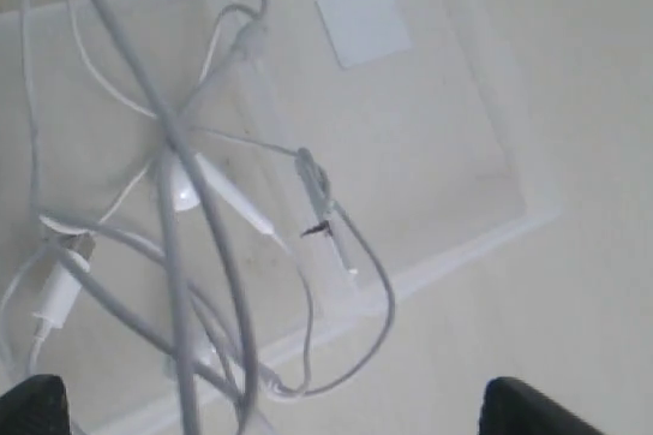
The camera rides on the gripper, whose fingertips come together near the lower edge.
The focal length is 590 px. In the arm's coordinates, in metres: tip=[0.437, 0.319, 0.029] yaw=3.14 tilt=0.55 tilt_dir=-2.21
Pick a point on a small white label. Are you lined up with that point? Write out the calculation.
Small white label: pixel (363, 22)
Where the gripper would land: (207, 382)
Gap right in the image ~ 0.054 m
Gap up in the image ~ 0.121 m
Image right, in the arm's axes = (cos(yaw), sin(yaw)) = (cos(3.14), sin(3.14)) = (-1.000, 0.002)
Image up, in the arm's axes = (-sin(yaw), cos(yaw)) = (-0.002, -1.000)
Move = gap right * image right + gap up * image up = 0.054 * (-1.000, 0.002) + 0.121 * (-0.002, -1.000) = (-0.054, -0.121) m
Goal = tip + move = (0.437, 0.319) + (-0.054, -0.121) = (0.383, 0.198) m
Distance to move = sqrt((-0.054)**2 + (-0.121)**2) = 0.133 m
Lined up (within 0.02 m)? 0.133 >= 0.02, so no
